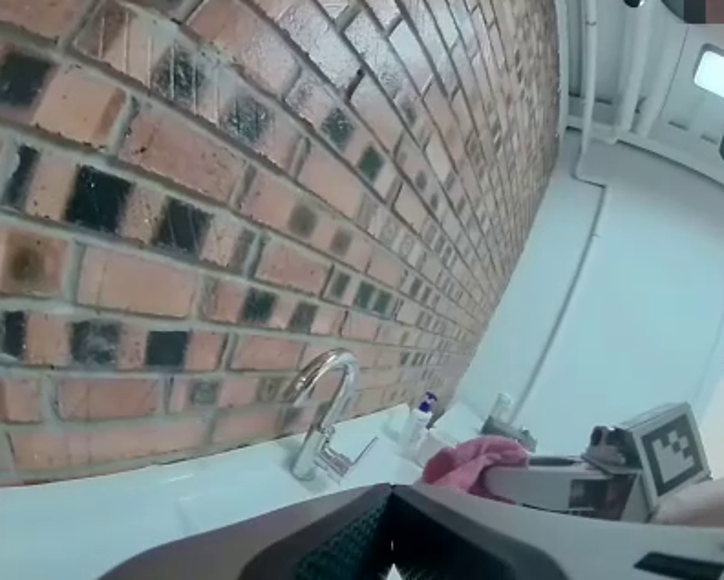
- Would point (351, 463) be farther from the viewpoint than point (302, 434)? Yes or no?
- no
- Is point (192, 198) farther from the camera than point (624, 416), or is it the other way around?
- point (624, 416)
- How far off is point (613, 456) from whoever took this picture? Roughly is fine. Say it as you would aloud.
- one hundred forty-eight millimetres
